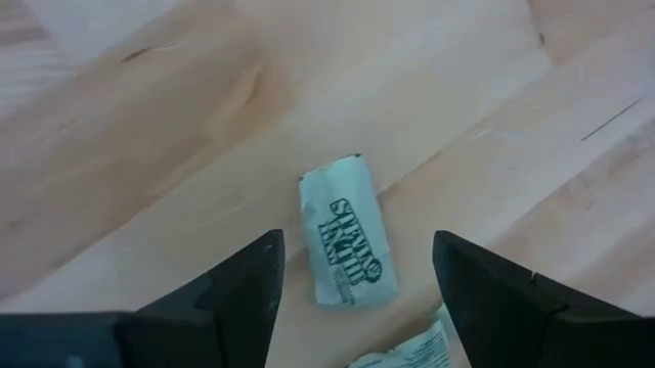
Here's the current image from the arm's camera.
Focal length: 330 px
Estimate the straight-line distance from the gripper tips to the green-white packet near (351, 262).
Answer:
1.2 cm.
